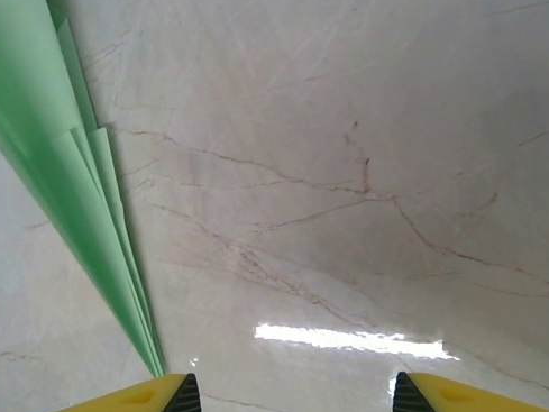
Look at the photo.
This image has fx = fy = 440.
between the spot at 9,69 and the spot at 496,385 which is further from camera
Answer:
I'd go with the spot at 9,69.
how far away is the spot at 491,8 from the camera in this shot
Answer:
Maybe 0.097 metres.
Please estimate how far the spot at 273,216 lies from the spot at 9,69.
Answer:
About 0.127 metres apart.
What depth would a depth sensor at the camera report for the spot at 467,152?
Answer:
It's roughly 0.103 metres from the lens.
